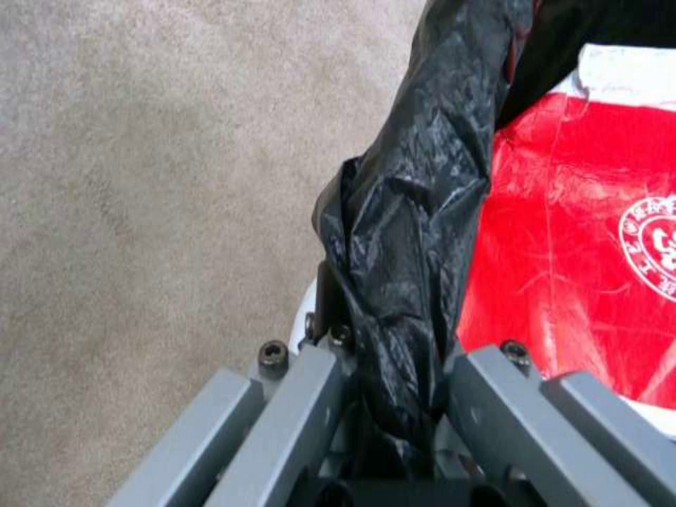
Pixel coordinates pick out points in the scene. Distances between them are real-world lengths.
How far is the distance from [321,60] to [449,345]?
24.17 inches

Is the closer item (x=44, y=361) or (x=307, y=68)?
(x=44, y=361)

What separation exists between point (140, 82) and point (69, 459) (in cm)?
36.1

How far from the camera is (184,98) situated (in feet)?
1.633

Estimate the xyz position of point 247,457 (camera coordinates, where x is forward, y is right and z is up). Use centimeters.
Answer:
(6.3, -1.7, -2.9)

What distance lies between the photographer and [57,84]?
42.9 cm

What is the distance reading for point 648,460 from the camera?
0.207ft

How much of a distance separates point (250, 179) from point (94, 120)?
20.3cm

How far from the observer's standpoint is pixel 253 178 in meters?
0.514

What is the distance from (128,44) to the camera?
0.483 meters

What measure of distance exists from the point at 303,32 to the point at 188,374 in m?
0.485

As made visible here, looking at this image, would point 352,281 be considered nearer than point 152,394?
Yes

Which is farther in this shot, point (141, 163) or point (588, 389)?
point (141, 163)

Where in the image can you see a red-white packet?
(585, 246)

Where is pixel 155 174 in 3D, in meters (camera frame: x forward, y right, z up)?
(0.453, -0.243, 0.076)

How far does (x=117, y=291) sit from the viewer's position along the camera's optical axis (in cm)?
40.1

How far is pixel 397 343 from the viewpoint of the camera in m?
0.089

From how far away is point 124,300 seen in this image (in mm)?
402

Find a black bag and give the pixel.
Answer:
[415,233]
